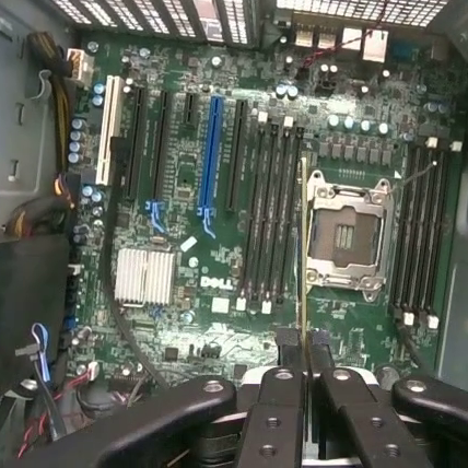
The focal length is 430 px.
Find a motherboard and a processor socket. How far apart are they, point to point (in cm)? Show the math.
Motherboard: pixel (221, 124), depth ≈ 35.1 cm
Processor socket: pixel (349, 217), depth ≈ 35.6 cm
Offset across the image ≈ 12.9 cm
Depth offset = 35.6 - 35.1 = 0.5 cm
Distance = √(offset across the image² + depth offset²) = √(12.9² + 0.5²) = 12.9 cm
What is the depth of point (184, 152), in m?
0.353
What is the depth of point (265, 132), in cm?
35.1
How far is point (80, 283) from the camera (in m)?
0.353
